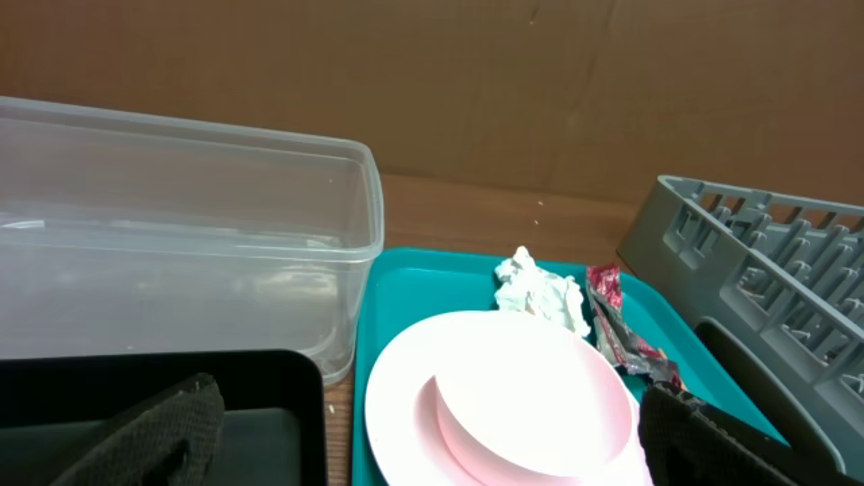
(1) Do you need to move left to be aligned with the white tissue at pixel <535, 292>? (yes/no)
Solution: No
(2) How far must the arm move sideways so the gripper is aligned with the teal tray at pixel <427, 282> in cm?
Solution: 0.6 to the left
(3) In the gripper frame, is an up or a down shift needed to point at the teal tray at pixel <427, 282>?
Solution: down
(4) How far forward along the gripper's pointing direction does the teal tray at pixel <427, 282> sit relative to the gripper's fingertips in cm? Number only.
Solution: 28.2
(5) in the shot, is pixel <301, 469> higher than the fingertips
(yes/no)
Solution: No
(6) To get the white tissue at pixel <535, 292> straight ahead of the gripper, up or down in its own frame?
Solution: down
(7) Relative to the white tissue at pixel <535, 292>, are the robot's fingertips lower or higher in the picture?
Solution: Lower
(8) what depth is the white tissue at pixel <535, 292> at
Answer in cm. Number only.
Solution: 37.8
